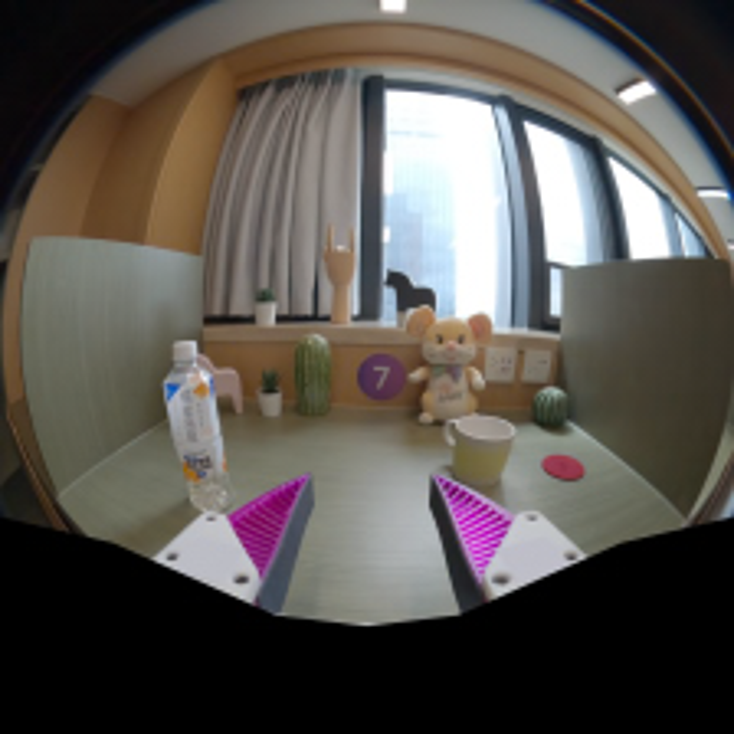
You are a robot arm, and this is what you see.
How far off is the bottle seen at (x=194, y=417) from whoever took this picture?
27.0 cm.

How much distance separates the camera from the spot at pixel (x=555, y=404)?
55.0 cm.

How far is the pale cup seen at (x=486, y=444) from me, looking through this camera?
35.3 cm.

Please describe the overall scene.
The photo shows a desk with low partitions on either side, in front of a wide window with a grey curtain. On the desk are a plastic bottle, a mug, a plush toy, cactus-like decorations and a red disc. Two gripper fingers with magenta ribbing reach in from the bottom of the view.

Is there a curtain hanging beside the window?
Yes, a grey curtain hangs beside the window.

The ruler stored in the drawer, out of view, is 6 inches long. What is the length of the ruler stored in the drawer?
6 inches

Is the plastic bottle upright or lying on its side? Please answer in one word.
Upright

